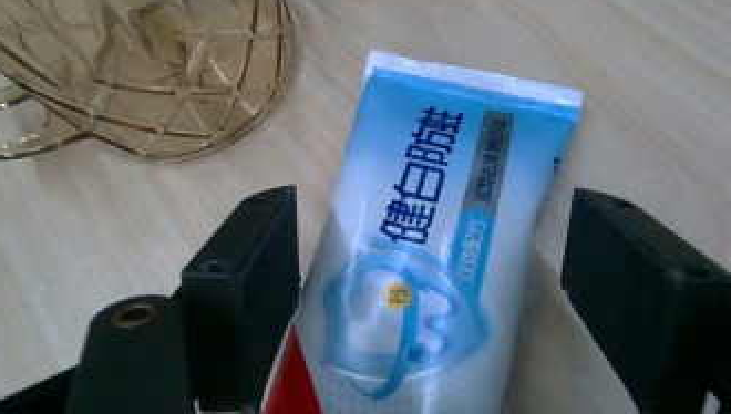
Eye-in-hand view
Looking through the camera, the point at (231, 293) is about 65 mm away.
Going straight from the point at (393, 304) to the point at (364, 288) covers 7 mm.
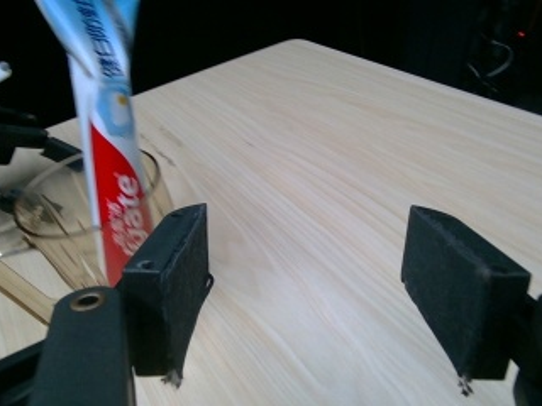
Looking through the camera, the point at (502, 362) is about 72 mm away.
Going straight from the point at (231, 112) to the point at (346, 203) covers 214 mm.
